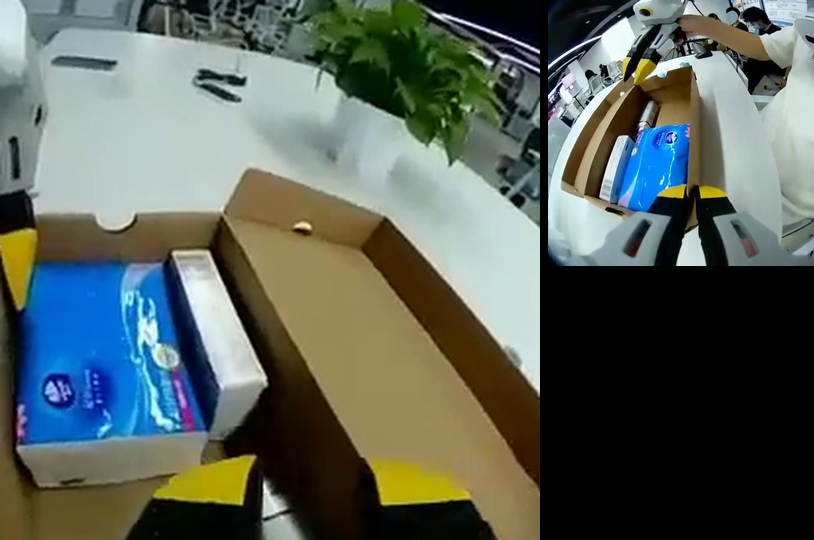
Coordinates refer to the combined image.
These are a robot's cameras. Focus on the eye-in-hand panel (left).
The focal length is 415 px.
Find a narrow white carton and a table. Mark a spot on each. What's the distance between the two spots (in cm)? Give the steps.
Narrow white carton: pixel (220, 366), depth ≈ 21.6 cm
Table: pixel (128, 134), depth ≈ 56.0 cm
Gap across the image ≈ 33.6 cm
Depth gap = 56.0 - 21.6 = 34.4 cm
Distance = √(gap across the image² + depth gap²) = √(33.6² + 34.4²) = 48.1 cm
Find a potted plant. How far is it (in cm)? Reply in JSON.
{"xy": [401, 73], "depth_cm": 59.7}
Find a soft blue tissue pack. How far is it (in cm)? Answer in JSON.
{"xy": [103, 367], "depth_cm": 19.3}
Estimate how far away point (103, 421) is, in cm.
17.1
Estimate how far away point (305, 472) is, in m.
0.199
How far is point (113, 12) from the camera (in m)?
1.770
